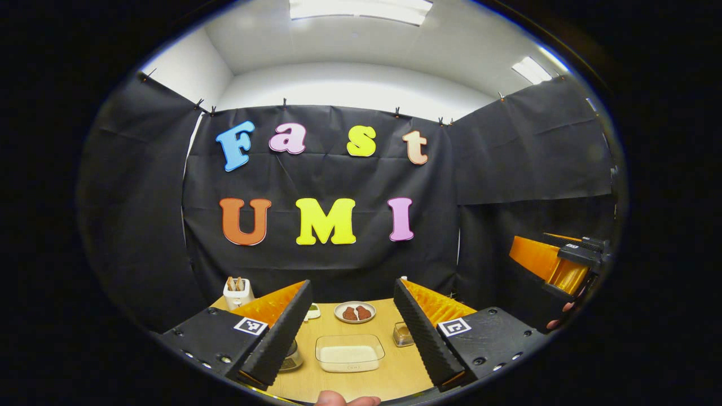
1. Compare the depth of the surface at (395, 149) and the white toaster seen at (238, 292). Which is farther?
surface at (395, 149)
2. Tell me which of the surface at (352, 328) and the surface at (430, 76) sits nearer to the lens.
surface at (352, 328)
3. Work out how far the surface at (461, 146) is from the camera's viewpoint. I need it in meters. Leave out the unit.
1.058
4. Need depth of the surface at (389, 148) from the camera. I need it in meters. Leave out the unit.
1.101
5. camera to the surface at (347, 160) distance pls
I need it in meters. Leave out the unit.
1.023
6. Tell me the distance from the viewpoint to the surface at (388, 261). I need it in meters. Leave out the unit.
1.002
